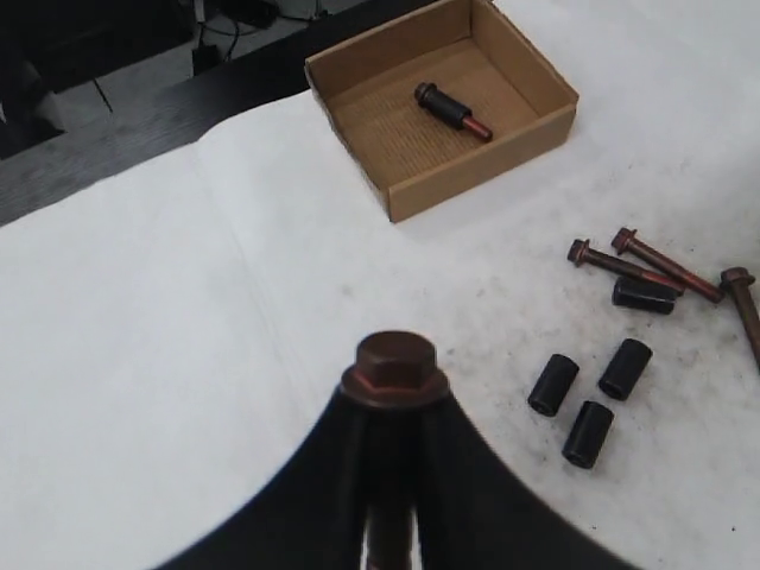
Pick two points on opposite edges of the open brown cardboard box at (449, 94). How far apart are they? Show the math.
Real size ≈ 16.5 cm
Opposite edges: (344, 144), (539, 52)
Size in pixels = √((539 − 344)² + (144 − 52)²) = 216 px
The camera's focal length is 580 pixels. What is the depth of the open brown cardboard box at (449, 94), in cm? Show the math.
Distance = focal length × real size / size in pixels = 580 × 16.5 / 216 = 44.3 cm
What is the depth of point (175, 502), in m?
0.345
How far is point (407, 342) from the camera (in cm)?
11.3
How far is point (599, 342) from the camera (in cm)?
36.9
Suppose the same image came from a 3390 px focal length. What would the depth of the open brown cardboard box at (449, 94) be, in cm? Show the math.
Distance = focal length × real size / size in pixels = 3390 × 16.5 / 216 = 259.0 cm
